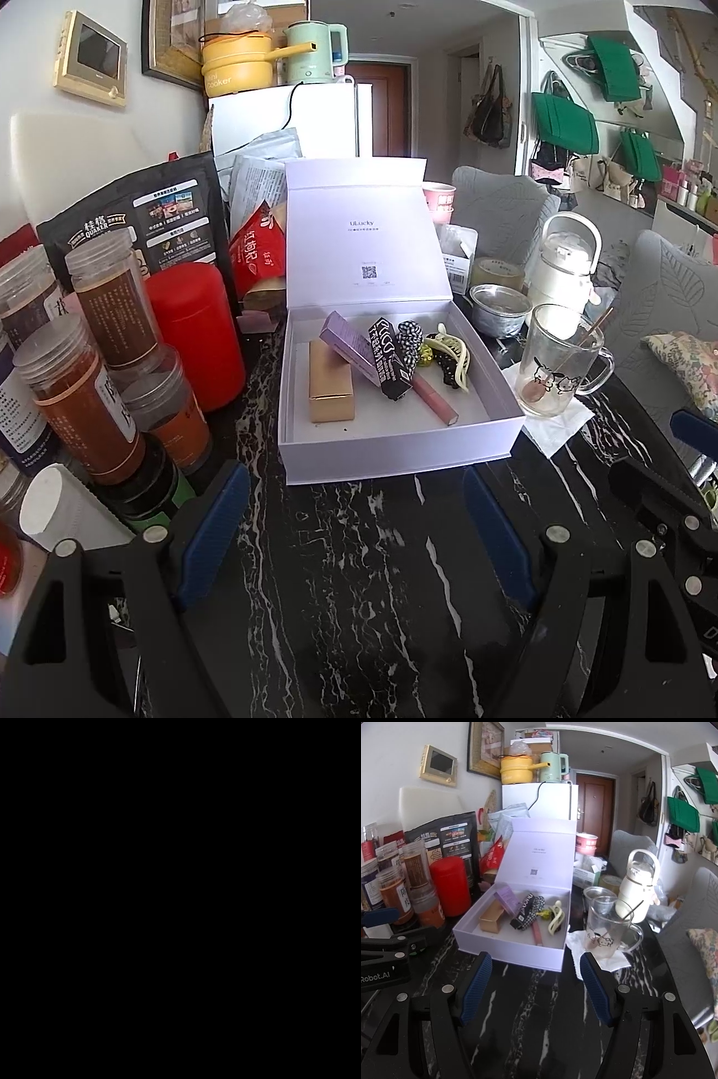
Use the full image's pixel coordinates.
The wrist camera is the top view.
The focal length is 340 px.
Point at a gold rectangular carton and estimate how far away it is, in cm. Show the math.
Position in the image: (330, 386)
Edges: (308, 380), (351, 379)
Size in the image = sqrt((351 - 308)^2 + (380 - 379)^2) = 43 px
True size: about 4.3 cm
Distance = focal length * true size / size in the image = 340 * 4.3 / 43 = 34.0 cm
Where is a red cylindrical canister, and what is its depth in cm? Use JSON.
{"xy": [194, 331], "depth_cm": 29.9}
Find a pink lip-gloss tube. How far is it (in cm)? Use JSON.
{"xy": [435, 400], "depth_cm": 35.7}
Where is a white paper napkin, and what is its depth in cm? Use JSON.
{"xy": [558, 425], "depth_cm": 33.5}
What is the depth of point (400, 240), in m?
0.460
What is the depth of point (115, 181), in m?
0.270
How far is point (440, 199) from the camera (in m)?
0.540
